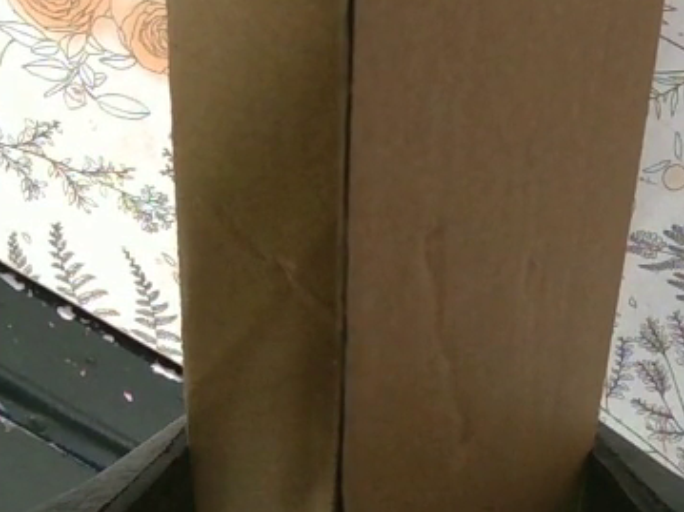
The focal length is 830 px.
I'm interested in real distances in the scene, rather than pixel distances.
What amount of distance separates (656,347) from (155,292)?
199 mm

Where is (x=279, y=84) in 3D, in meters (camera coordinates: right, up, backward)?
(-0.007, 0.020, -0.100)

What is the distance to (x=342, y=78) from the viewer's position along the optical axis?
0.095 m

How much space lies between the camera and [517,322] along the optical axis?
0.110 m

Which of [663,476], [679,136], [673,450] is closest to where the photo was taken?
[663,476]

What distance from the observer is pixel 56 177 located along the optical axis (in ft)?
1.083

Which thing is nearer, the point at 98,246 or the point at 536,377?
the point at 536,377

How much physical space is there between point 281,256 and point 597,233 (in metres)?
0.043

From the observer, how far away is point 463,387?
10.9 cm

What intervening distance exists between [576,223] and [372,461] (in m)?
0.042

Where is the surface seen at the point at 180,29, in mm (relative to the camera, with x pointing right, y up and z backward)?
(-20, 28, -108)

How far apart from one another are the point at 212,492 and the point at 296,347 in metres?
0.032

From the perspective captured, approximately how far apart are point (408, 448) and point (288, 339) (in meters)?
0.022

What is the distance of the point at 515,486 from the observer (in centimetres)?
11.7

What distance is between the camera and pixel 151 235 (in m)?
0.330

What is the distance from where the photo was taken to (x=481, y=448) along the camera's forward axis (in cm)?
11.3

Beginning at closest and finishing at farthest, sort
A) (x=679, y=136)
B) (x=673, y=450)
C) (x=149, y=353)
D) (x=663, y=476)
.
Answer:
(x=663, y=476)
(x=679, y=136)
(x=673, y=450)
(x=149, y=353)

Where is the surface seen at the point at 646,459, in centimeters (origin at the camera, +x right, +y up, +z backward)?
(4.2, -2.8, -10.9)

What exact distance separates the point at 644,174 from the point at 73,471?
27.0cm

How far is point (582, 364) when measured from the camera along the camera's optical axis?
0.116 metres

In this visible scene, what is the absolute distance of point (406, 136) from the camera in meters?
0.099

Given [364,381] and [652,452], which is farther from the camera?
[652,452]

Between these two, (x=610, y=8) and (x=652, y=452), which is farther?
(x=652, y=452)
